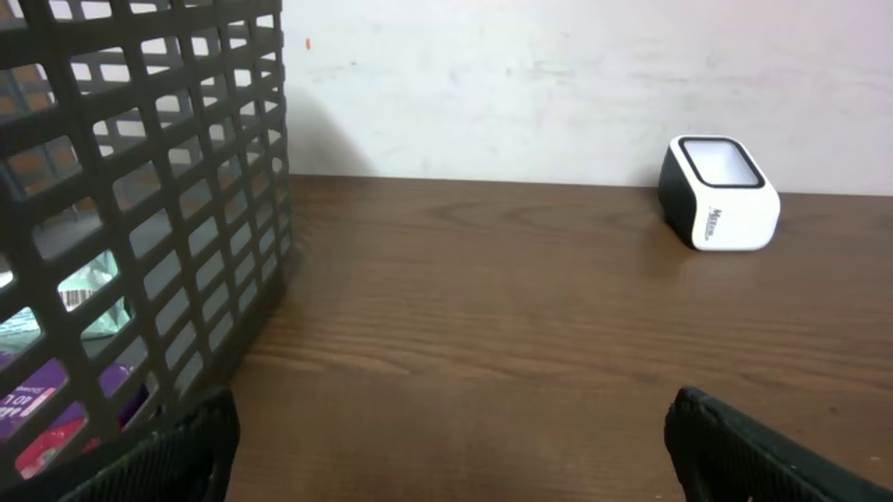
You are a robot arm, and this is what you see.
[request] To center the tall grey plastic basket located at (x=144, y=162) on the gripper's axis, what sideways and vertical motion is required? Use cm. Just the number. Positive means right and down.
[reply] (-12.8, -2.3)
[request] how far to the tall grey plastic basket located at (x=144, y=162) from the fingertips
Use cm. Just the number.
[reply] 17.4
